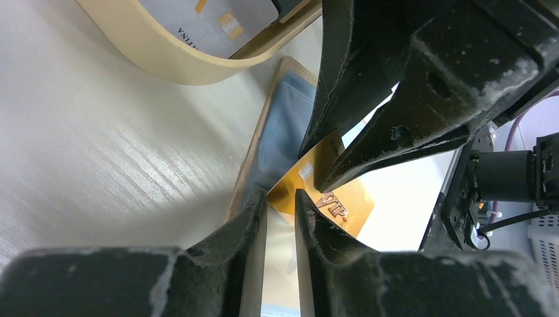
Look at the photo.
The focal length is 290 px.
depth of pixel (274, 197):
150 mm
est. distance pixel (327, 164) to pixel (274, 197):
34 mm
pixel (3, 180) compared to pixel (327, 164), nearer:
pixel (3, 180)
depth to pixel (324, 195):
171 mm
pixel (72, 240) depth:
105 mm
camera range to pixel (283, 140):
167 mm
